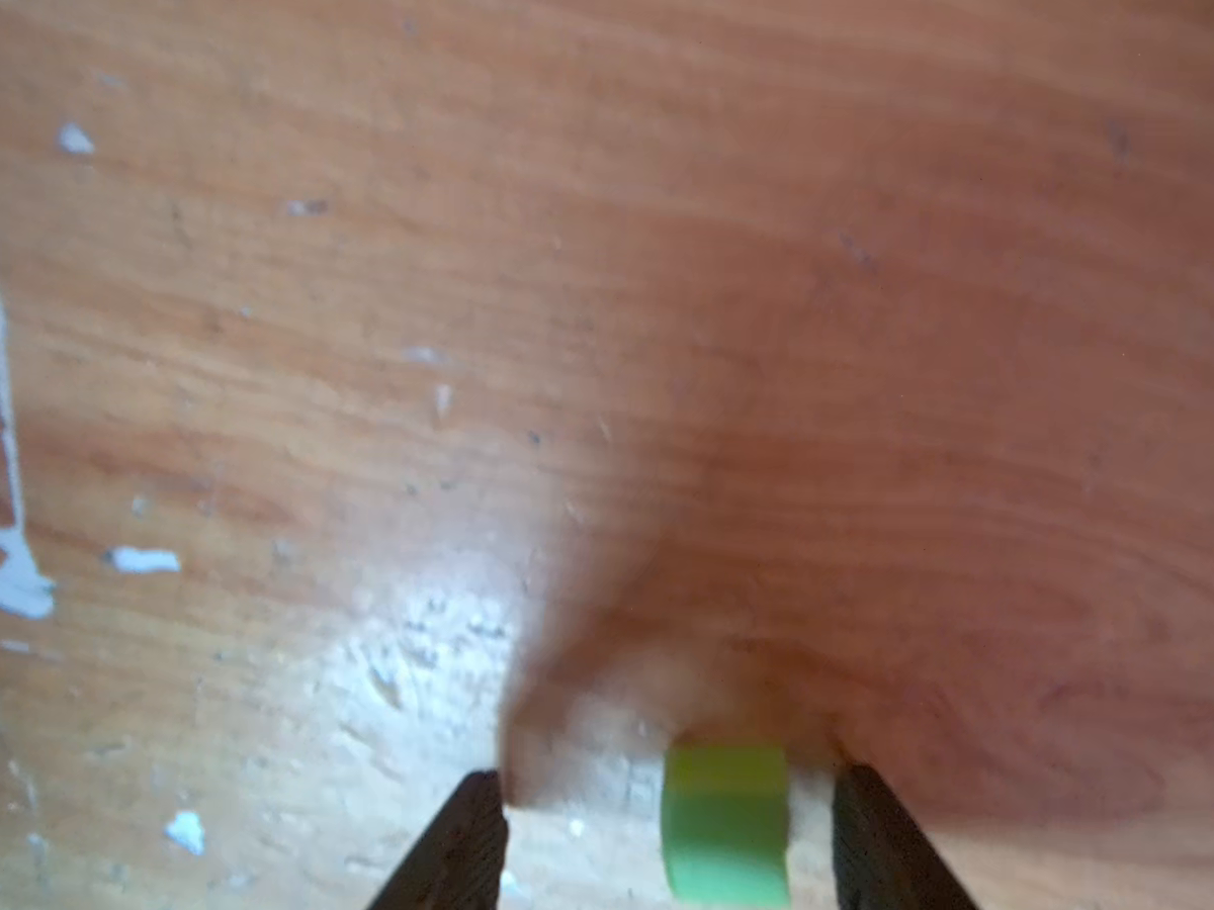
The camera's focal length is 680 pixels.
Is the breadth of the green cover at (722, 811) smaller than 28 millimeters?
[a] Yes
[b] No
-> a
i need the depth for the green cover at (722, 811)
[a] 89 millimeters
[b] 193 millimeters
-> a
